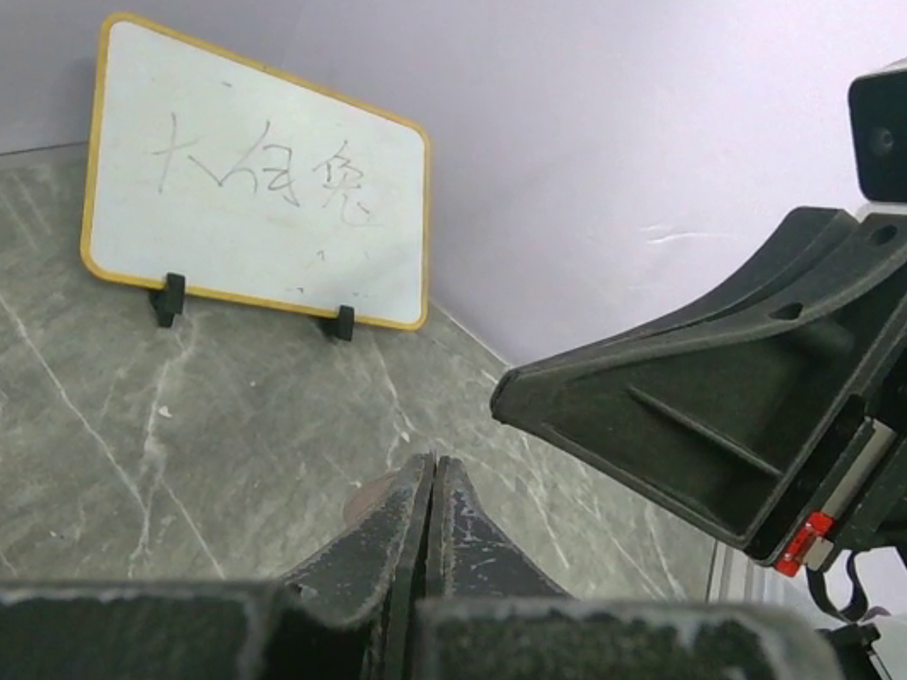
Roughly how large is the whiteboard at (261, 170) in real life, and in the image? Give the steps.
Real span ~ 29.4 cm
Endpoints: (92, 143), (426, 198)
Span in pixels = sqrt((426 - 92)**2 + (198 - 143)**2) = 338 px
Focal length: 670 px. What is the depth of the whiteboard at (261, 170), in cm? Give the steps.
Distance = focal length * real span / span in pixels = 670 * 29.4 / 338 = 58.3 cm
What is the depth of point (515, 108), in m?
0.678
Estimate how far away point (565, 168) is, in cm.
68.3
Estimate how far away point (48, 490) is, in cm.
38.9
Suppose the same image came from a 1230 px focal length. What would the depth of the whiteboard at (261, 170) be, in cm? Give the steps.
Distance = focal length * real span / span in pixels = 1230 * 29.4 / 338 = 107.0 cm
